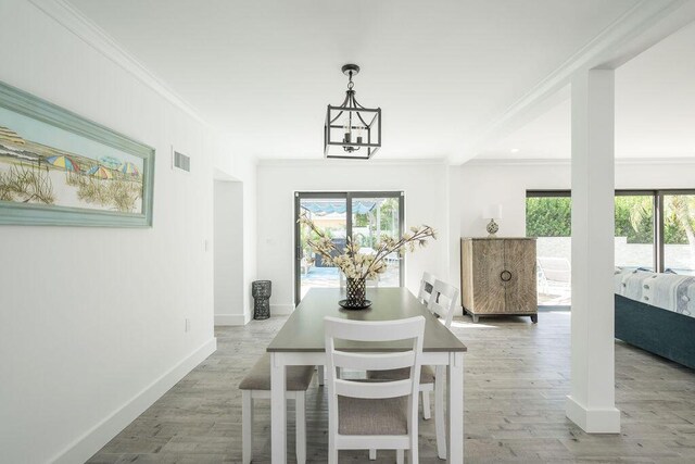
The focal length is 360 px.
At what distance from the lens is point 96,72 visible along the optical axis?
7.27 ft

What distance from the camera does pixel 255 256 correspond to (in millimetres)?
5871

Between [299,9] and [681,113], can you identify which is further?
[681,113]

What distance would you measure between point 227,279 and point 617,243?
20.9 feet

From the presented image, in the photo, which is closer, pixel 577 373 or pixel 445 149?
pixel 577 373

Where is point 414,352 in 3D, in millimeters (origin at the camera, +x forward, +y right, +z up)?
(1604, 297, -535)

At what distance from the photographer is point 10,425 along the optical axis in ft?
5.37

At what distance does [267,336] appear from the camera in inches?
181

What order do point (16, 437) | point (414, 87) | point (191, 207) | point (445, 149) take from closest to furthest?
point (16, 437) < point (414, 87) < point (191, 207) < point (445, 149)

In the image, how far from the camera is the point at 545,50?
7.82 ft

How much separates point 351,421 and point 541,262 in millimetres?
5743

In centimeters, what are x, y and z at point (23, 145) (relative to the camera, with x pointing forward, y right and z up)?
(167, -149, 40)

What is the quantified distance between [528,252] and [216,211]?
4.61m

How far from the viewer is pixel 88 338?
2135mm

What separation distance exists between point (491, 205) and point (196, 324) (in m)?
4.54

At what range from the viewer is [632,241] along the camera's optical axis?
20.1ft

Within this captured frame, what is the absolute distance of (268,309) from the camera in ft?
18.4

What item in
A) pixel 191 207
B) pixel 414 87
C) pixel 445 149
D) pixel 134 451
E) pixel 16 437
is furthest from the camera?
pixel 445 149

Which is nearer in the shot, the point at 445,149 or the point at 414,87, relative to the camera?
the point at 414,87

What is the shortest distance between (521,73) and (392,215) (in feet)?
11.6

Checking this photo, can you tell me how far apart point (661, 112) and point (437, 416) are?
3891 mm

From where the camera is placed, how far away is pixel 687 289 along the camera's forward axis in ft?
10.6

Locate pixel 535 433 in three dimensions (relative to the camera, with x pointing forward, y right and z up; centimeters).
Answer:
(238, 124, -132)
